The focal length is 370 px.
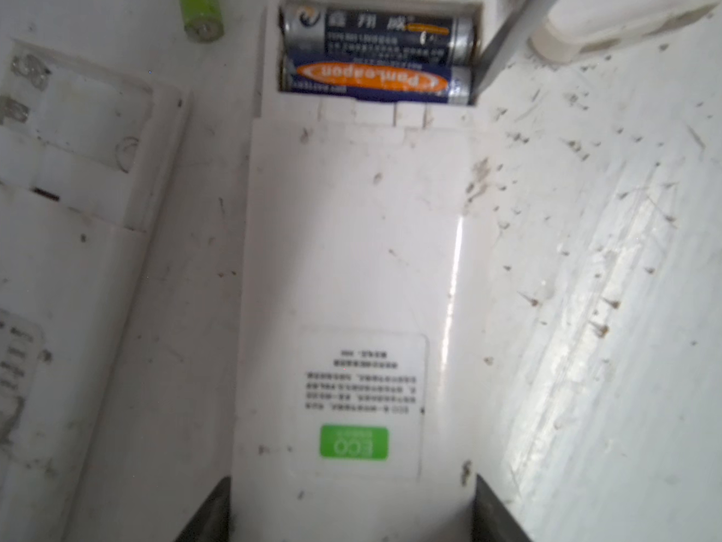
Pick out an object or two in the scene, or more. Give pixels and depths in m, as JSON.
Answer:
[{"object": "white remote control", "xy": [353, 302], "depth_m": 0.077}]

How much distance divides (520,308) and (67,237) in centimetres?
11.5

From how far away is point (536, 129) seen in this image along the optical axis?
0.09m

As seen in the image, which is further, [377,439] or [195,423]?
[195,423]

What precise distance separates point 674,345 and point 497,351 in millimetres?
40

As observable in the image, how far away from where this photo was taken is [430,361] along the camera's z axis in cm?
7.6

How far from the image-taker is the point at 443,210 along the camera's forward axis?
7.8 centimetres

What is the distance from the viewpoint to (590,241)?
0.09 m

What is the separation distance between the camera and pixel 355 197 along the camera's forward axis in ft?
0.26

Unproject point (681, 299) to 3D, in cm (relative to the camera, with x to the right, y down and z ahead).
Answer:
(7.5, 0.6, 8.9)

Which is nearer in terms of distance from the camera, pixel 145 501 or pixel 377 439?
pixel 377 439

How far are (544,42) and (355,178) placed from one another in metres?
0.06

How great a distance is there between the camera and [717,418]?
0.290 ft

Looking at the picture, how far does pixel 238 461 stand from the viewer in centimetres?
7.6

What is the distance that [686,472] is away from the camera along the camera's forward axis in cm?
8.9

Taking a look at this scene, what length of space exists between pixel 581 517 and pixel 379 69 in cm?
11.1

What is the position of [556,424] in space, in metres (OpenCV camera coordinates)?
(0.048, 0.036, 0.093)
